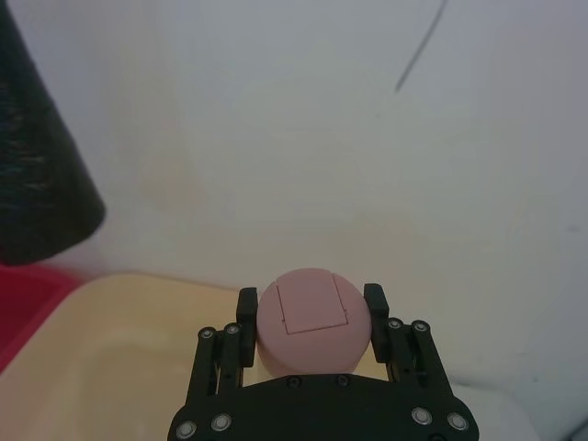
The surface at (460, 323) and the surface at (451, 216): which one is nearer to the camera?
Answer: The surface at (451, 216)
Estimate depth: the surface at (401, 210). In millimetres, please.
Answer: 308 millimeters
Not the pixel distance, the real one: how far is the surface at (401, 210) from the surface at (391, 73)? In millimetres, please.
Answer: 114 millimeters
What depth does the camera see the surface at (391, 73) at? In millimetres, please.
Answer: 246 millimeters
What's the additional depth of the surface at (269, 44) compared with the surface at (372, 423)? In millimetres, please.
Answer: 147 millimeters
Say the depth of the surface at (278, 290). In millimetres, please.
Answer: 162 millimeters
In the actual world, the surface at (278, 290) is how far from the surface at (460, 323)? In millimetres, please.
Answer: 281 millimeters
